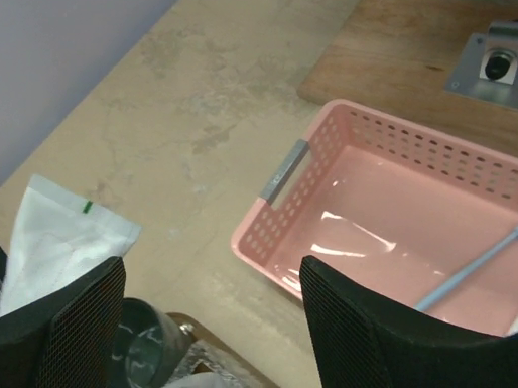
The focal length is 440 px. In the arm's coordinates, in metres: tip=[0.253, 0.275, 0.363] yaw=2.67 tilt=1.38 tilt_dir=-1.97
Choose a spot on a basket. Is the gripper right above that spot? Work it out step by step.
Basket: pixel (288, 226)
Going straight down, the gripper lands: below the picture
Error right in the picture ≈ -0.035 m
Error up in the picture ≈ 0.172 m
Picture right, in the arm's axes = (cos(yaw), sin(yaw)) = (cos(2.67), sin(2.67)) = (-0.891, 0.454)
Picture up, in the arm's axes = (-sin(yaw), cos(yaw)) = (-0.454, -0.891)
Move = error right · picture right + error up · picture up = -0.035 · (-0.891, 0.454) + 0.172 · (-0.454, -0.891) = (-0.047, -0.169) m
New position = tip + move = (0.253, 0.275) + (-0.047, -0.169) = (0.206, 0.106) m
Length of the move = √((-0.047)² + (-0.169)²) = 0.175 m
Lined up (within 0.02 m)? 0.175 ≥ 0.02, so no
